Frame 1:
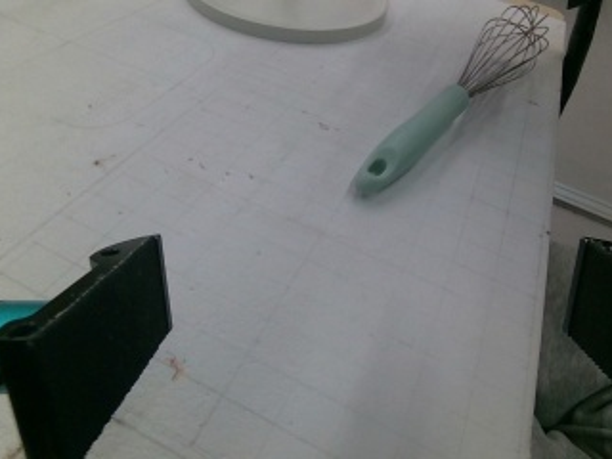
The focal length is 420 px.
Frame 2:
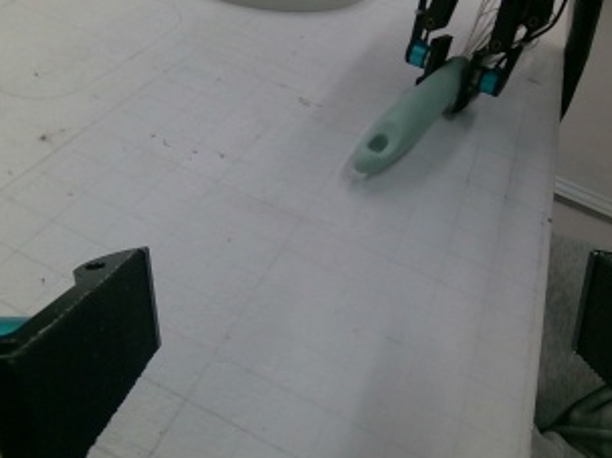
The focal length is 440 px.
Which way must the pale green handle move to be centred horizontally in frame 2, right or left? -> left
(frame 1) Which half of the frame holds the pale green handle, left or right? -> right
